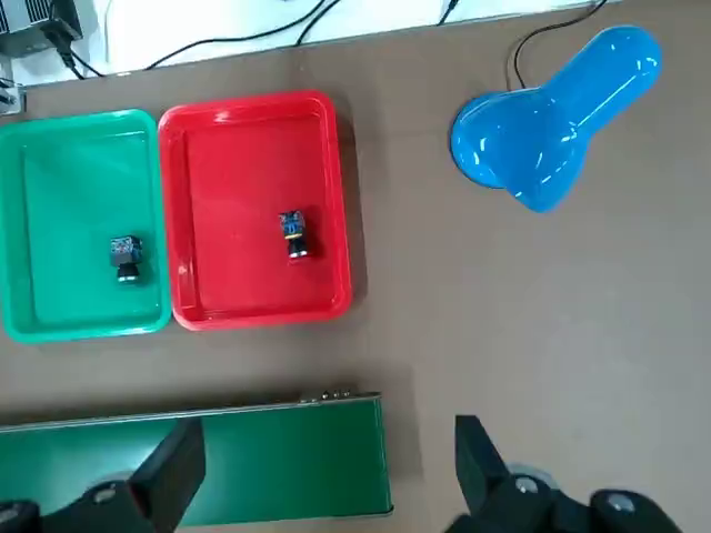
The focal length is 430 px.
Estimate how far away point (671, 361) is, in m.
0.614
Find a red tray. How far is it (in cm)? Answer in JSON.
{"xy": [258, 211], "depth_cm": 65.0}
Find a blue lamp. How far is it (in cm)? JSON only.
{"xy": [556, 118], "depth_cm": 31.9}
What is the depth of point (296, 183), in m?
0.647
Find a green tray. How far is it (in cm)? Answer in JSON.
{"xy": [81, 222], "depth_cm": 66.6}
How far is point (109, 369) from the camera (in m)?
0.662
